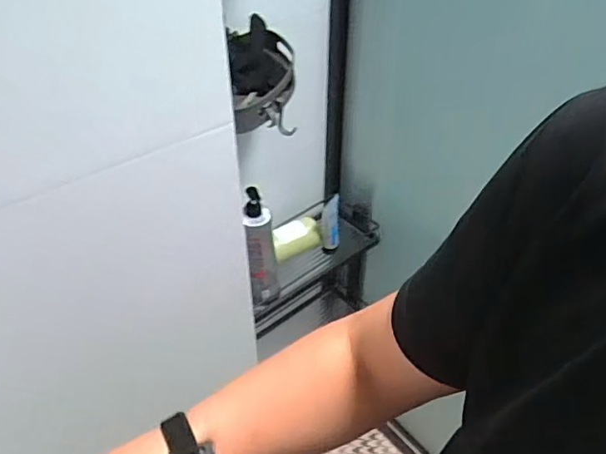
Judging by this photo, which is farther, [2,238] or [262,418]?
[2,238]

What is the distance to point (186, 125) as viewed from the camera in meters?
0.707

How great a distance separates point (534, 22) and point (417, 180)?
0.985ft

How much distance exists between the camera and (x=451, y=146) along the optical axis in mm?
850

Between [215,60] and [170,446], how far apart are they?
44.7 cm

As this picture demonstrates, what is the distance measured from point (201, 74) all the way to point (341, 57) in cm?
69.2

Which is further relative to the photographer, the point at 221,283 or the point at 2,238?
the point at 221,283

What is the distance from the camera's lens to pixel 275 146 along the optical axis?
5.083 feet

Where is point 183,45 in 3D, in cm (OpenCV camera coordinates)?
(-14.1, -21.5, 65.2)

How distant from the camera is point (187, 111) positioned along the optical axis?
700 millimetres

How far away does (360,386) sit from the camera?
1.408 ft

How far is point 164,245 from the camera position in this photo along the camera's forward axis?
80.8cm

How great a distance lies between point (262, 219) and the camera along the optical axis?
40.30 inches

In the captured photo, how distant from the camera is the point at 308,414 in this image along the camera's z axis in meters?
0.432

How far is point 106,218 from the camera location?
737 millimetres

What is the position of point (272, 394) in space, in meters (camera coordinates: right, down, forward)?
(-0.024, 0.132, 0.432)

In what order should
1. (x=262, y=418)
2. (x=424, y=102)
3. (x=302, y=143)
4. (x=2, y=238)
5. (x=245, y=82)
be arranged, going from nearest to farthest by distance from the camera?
(x=262, y=418), (x=2, y=238), (x=424, y=102), (x=245, y=82), (x=302, y=143)

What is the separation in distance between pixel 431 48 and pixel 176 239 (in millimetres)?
443

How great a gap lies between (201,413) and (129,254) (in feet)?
1.309

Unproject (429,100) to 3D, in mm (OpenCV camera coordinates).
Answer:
(181, -181, 770)

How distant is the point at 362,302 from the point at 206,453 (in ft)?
3.455

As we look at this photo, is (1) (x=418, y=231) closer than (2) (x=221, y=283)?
No

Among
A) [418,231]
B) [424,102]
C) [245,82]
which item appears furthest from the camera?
[418,231]
